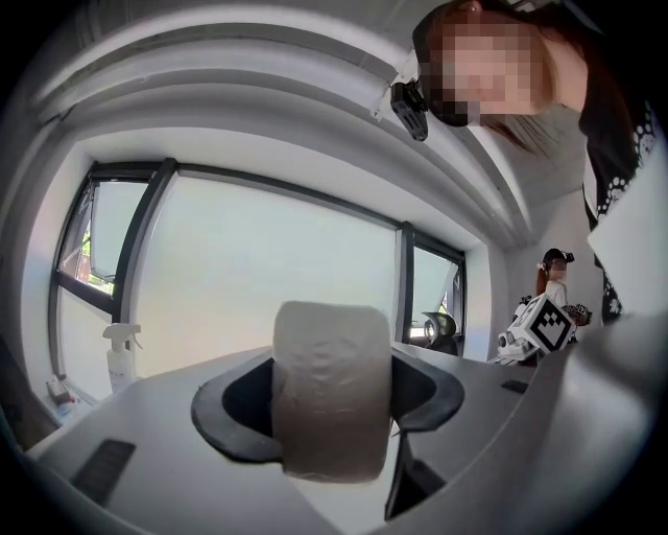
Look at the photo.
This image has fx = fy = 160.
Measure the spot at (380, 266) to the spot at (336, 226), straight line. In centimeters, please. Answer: Around 39.5 cm
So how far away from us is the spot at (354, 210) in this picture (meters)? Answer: Around 0.954 m
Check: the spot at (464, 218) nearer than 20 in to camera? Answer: No
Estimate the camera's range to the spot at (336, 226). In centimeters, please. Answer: Around 95.4 cm
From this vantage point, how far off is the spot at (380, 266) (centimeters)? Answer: Around 102.6 cm
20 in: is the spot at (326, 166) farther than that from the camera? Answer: Yes
